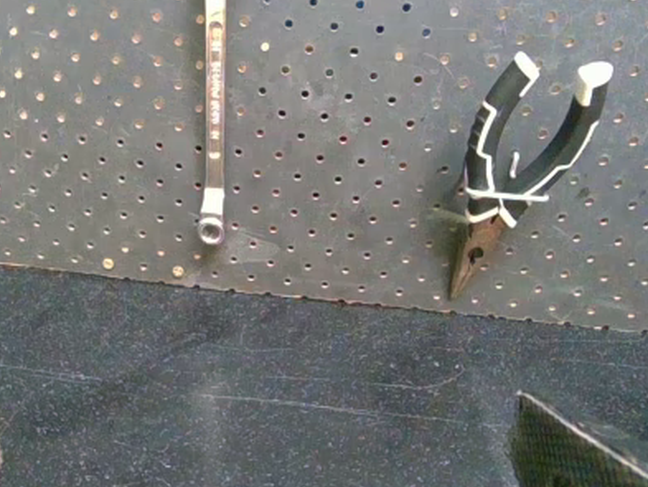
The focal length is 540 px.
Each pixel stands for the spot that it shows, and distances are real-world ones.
How far is it from point (251, 241) over to point (145, 228)? Round it.
8 centimetres
Does point (436, 85) sit beyond the 15 centimetres mark from the camera?
Yep
Is point (546, 106) less than 50 centimetres away from where the picture was taken?
Yep
How far back from the lens is point (145, 228)? Round it.
36 centimetres
What depth does the camera see point (348, 78) at? Round it.
32 centimetres
At what distance from the camera does point (470, 360) appear? Round it.
36 centimetres
What's the range from the camera to point (251, 241)? Round it.
37 centimetres
What distance separates point (225, 238) from the camera? Round it.
37 centimetres
